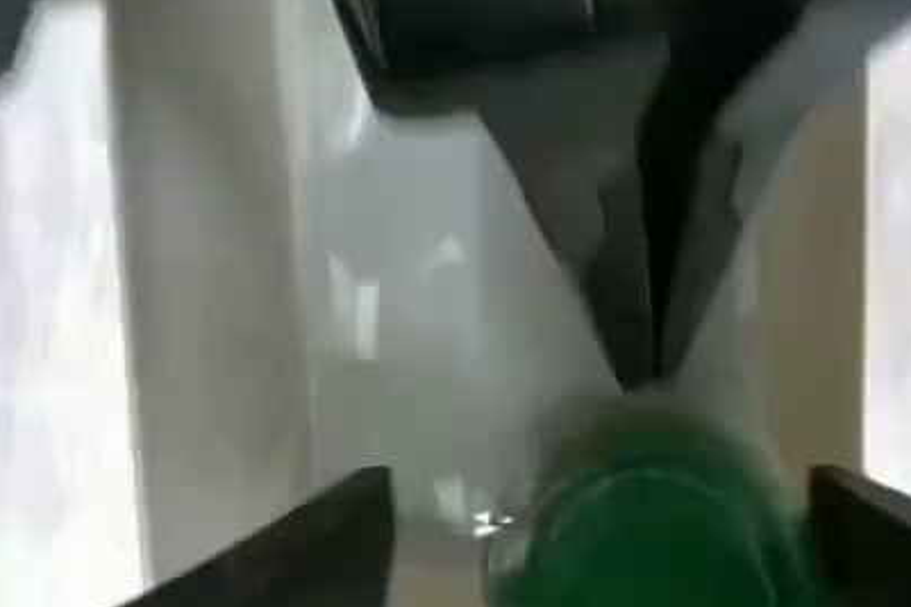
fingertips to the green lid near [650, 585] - 1.4 cm.
